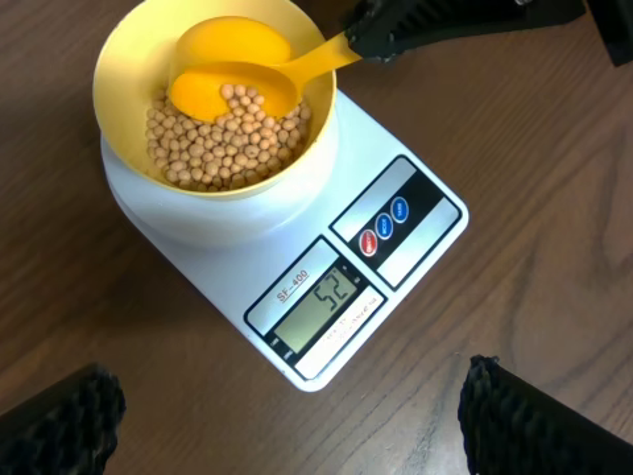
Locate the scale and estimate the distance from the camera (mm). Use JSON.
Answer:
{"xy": [290, 251], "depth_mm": 254}

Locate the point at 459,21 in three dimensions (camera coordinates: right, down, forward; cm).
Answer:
(5.4, -8.2, 16.6)

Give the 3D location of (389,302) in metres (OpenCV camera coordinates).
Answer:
(0.043, 0.039, 0.258)

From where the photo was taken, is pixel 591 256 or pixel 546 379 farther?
pixel 591 256

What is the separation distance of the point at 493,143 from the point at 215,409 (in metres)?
0.254

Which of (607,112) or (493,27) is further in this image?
(607,112)

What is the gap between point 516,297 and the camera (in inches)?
10.99

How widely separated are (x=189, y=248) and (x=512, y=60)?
0.269m

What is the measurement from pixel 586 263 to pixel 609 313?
3.4 cm

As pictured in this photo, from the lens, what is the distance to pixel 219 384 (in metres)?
0.254

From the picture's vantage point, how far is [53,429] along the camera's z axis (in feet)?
0.233

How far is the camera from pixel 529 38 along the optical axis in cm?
32.8

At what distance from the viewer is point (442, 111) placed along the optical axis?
0.308 metres

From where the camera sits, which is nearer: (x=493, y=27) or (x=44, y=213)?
(x=493, y=27)

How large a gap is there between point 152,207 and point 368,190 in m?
0.129

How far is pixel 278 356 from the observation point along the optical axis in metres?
0.243

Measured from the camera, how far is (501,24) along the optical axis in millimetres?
160

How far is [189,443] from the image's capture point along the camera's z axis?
245mm
